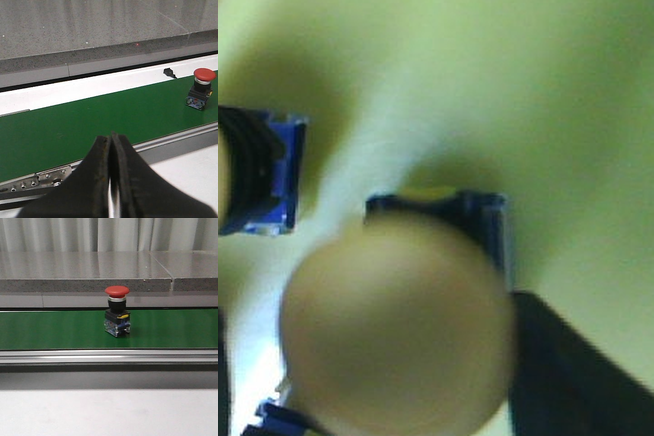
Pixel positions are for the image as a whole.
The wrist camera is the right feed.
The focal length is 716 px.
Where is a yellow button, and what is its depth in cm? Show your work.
Pixel: (395, 334)
Edge pixels: (281, 336), (512, 336)
Apparent span = 512 - 281 = 231 px
Real span ≈ 3.5 cm
Distance from the camera = focal length · real span / apparent span = 716 · 3.5 / 231 = 10.8 cm
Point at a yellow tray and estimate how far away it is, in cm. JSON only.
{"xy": [626, 18], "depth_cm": 17.8}
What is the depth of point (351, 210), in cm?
19.1
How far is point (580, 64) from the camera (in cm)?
18.0
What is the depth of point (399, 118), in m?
0.188
